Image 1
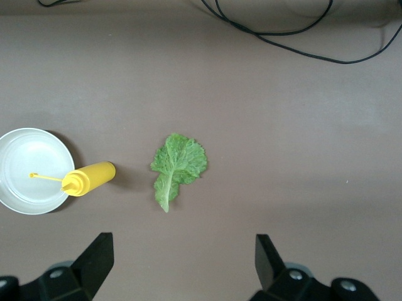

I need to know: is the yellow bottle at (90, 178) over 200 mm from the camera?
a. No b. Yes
b
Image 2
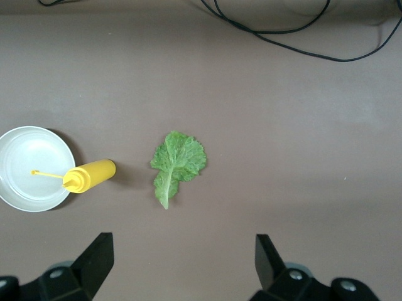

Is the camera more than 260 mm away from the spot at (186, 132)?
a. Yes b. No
a
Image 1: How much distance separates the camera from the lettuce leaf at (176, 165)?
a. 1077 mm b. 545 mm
b
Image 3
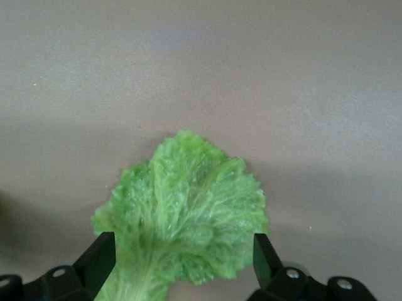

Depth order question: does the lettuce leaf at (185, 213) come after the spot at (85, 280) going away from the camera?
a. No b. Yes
b
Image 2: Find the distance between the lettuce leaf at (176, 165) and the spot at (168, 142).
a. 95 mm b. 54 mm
b
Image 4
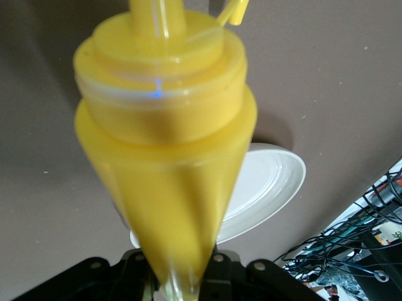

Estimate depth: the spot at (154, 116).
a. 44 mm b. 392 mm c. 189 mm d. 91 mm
d
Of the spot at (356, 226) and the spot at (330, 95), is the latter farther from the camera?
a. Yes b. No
b
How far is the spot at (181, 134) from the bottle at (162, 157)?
13 mm.
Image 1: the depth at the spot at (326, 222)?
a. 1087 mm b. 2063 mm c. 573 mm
c
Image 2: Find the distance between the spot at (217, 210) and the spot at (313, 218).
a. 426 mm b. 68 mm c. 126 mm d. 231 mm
d
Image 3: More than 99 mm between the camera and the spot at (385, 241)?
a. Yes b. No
a
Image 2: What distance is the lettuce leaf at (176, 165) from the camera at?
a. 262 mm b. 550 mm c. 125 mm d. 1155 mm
b
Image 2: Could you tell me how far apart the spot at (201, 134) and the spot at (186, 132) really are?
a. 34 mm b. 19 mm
a
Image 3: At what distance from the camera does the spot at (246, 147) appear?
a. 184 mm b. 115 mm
a
